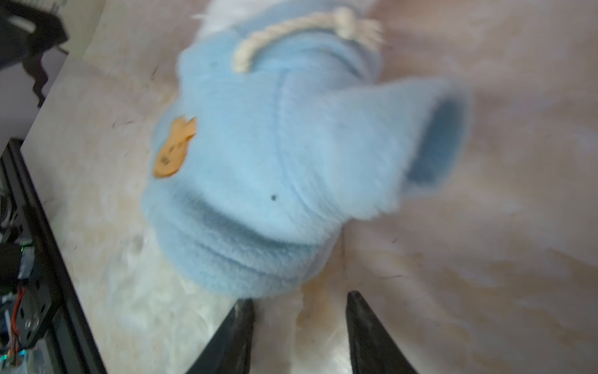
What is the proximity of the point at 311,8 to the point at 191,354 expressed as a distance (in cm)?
23.4

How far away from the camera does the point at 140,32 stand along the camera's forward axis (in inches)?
12.20

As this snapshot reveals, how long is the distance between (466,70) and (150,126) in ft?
0.996

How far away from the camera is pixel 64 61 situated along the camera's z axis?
1.459ft

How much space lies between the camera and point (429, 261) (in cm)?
12.9

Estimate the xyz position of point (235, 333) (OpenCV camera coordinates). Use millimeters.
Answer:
(-20, 44, 74)

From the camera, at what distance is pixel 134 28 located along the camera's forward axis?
320mm

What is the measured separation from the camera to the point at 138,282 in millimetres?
225

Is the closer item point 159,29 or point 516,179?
point 516,179

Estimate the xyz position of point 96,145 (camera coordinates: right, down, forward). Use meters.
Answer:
(-0.277, -0.053, 0.306)

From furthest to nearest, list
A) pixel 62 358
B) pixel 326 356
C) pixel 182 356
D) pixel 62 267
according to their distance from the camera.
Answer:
pixel 62 267 → pixel 62 358 → pixel 182 356 → pixel 326 356

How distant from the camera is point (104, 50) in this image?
347 mm

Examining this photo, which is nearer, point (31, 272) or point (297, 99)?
point (297, 99)

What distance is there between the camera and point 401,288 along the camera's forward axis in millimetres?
132

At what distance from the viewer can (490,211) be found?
0.397 ft

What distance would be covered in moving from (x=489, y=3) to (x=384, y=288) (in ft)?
0.576

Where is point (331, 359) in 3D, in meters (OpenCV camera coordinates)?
(0.020, 0.098, 0.142)

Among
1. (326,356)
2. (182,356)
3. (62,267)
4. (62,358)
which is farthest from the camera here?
(62,267)

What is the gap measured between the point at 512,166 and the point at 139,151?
332 millimetres

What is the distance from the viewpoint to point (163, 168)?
107mm

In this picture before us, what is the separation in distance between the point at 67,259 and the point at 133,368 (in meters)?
0.175

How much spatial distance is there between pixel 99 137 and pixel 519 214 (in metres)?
0.435

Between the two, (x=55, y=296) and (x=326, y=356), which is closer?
(x=326, y=356)
